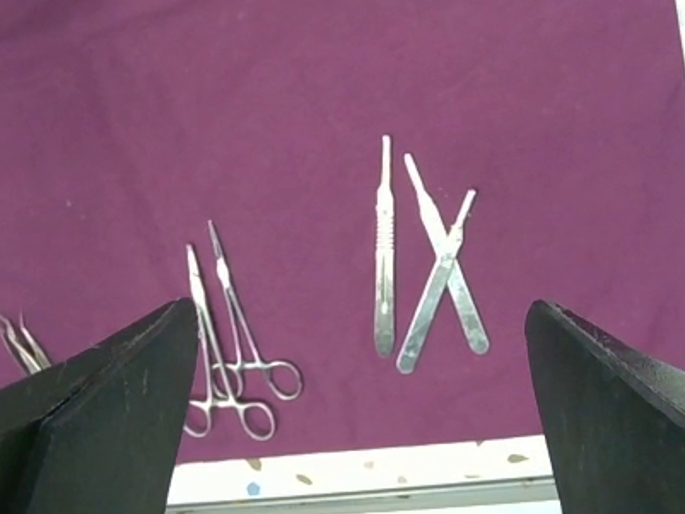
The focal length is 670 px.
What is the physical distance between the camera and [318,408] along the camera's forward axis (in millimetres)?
440

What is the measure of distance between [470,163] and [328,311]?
0.414ft

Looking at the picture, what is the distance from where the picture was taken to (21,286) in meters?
0.468

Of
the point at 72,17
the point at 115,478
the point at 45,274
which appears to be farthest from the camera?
the point at 45,274

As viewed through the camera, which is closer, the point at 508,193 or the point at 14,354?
the point at 508,193

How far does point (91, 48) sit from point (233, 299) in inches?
6.65

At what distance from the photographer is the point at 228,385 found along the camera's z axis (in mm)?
450

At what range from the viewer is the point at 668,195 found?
329mm

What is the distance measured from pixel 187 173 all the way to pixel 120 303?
11.0 cm

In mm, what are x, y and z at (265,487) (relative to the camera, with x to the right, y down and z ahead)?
(-54, 163, 482)

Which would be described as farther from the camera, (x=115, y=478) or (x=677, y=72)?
(x=677, y=72)

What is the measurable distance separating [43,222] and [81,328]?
78 millimetres

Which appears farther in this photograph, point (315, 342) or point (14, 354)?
point (14, 354)

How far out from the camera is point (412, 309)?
0.393 metres

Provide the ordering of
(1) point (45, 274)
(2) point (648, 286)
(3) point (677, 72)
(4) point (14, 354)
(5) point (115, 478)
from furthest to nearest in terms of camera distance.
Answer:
(4) point (14, 354), (1) point (45, 274), (2) point (648, 286), (3) point (677, 72), (5) point (115, 478)

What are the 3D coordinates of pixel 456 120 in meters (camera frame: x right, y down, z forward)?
(0.059, -0.071, 0.344)

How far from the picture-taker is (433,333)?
39.6 cm

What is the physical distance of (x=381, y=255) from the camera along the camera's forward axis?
0.385m

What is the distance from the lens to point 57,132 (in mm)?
412

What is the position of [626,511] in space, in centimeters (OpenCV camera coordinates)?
(4.0, 3.6, 9.4)

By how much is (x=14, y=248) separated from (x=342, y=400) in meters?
0.242

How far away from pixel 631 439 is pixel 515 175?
10.61 inches

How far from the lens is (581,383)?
4.38 inches
